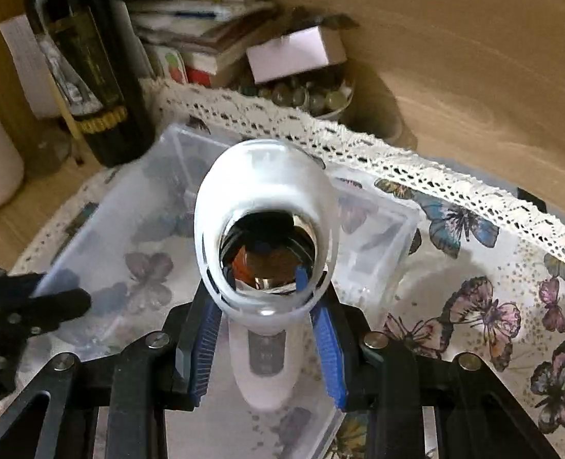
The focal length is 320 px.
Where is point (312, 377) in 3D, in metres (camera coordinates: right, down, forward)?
(0.020, 0.093, 0.183)

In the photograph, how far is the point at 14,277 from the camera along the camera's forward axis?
4.84 inches

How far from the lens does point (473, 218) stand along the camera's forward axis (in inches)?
9.38

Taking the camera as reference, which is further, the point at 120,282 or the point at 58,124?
the point at 58,124

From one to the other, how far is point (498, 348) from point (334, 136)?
0.712 ft

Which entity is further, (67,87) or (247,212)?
(67,87)

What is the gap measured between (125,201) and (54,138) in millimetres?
272

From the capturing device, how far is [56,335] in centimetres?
18.3

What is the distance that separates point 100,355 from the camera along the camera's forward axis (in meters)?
0.182

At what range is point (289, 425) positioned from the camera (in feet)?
0.544

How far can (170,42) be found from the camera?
8.92 inches

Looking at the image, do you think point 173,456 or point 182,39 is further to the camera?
point 182,39

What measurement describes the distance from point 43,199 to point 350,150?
31.6cm

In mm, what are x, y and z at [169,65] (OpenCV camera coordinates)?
(-103, -150, 249)

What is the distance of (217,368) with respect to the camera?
18.4cm

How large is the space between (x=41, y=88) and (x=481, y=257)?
0.497 metres

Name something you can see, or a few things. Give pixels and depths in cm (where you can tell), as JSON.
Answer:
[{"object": "clear plastic box", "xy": [108, 213]}, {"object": "white round-headed hand mirror", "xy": [267, 182]}, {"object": "dark wine bottle", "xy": [82, 54], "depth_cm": 18.5}]

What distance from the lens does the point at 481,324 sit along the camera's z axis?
0.648ft
